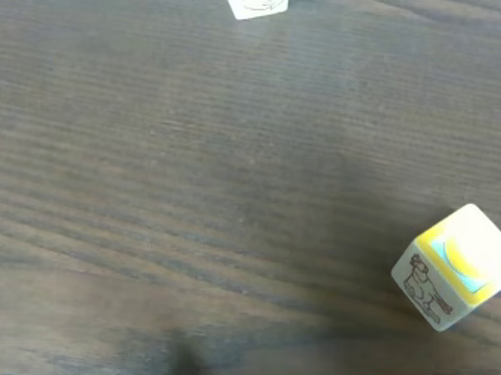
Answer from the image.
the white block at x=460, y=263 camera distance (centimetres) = 16.2
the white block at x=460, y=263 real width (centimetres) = 4.1
